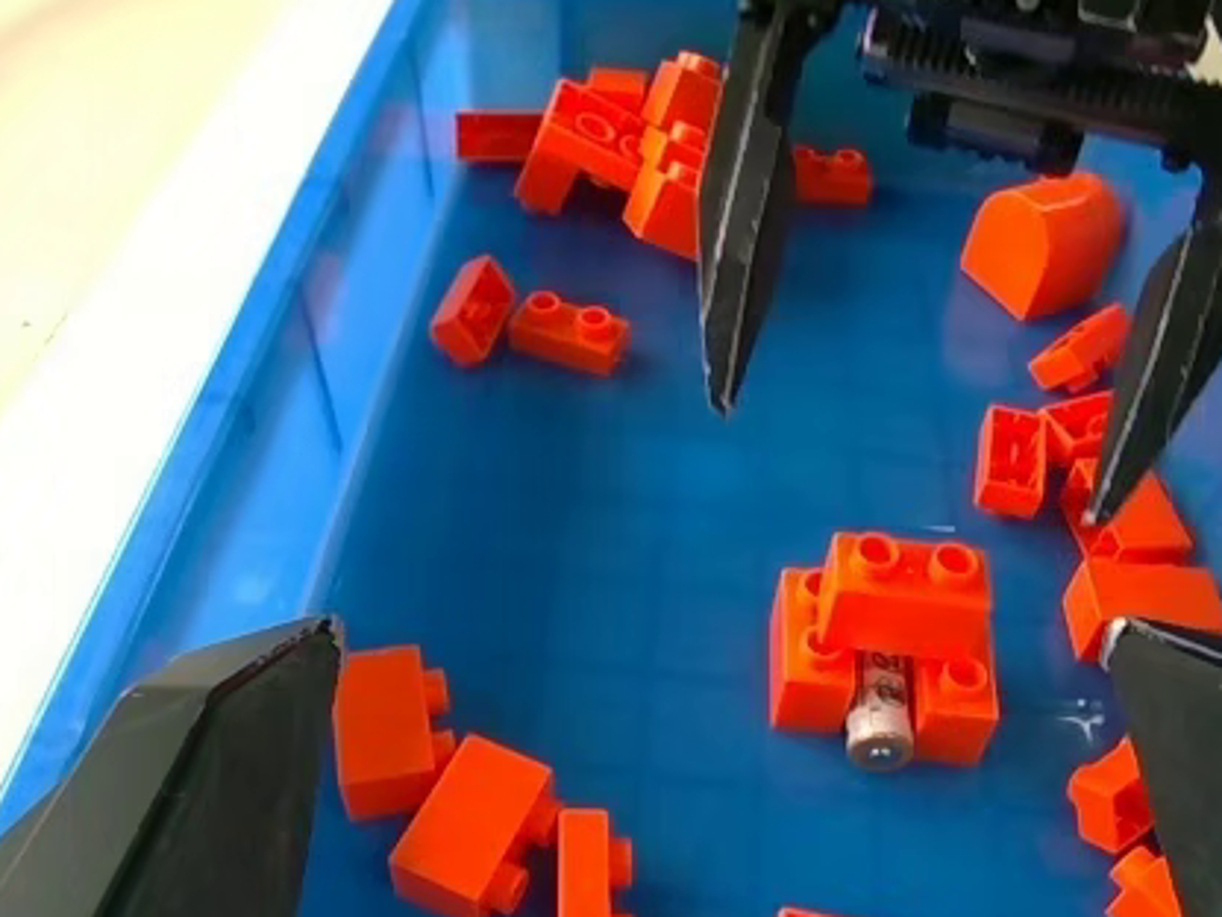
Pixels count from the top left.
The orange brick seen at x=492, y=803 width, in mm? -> 20 millimeters.
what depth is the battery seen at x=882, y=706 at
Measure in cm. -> 22.9 centimeters.
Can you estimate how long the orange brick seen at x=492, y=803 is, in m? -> 0.031 meters.
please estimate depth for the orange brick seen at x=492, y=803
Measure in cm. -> 20.7 centimeters.
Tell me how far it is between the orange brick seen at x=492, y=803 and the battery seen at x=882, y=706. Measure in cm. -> 7.9 centimeters.
